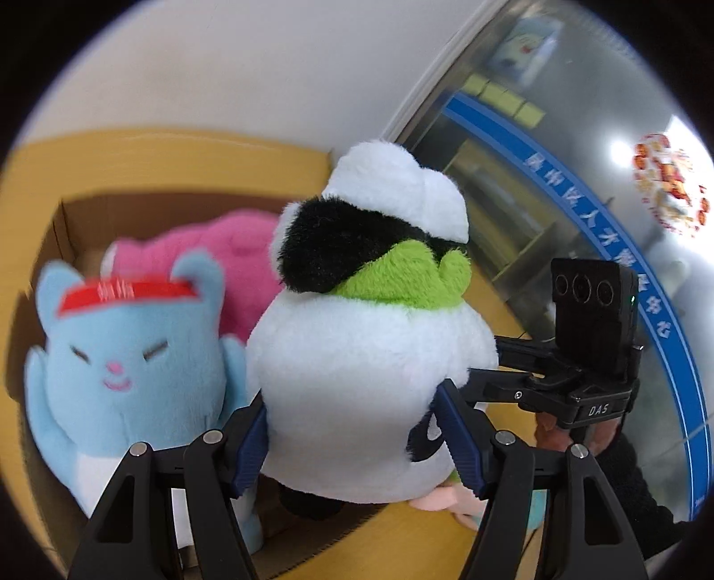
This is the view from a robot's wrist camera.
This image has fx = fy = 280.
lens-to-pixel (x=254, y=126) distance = 0.61m
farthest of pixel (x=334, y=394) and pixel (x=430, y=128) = pixel (x=430, y=128)
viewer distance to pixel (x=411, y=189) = 0.11m
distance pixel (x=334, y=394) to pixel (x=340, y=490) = 0.06m
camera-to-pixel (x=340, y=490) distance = 0.11m
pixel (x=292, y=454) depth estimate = 0.11m
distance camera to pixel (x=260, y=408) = 0.10m
